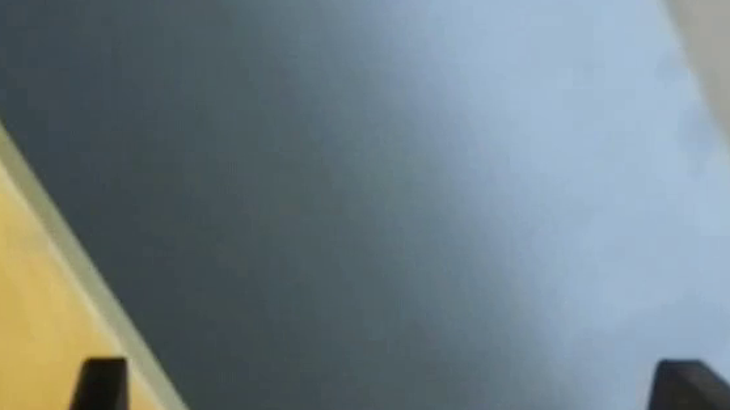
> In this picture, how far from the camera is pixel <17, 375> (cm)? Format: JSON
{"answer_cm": 31.1}
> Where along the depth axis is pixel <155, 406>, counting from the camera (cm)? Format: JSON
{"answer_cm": 32.0}
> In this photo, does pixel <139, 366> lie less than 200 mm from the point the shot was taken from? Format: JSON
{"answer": false}
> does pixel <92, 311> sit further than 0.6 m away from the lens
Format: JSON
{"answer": false}
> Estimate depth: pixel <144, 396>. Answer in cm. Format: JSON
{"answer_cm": 31.8}
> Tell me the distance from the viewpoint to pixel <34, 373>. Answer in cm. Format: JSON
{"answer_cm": 31.1}
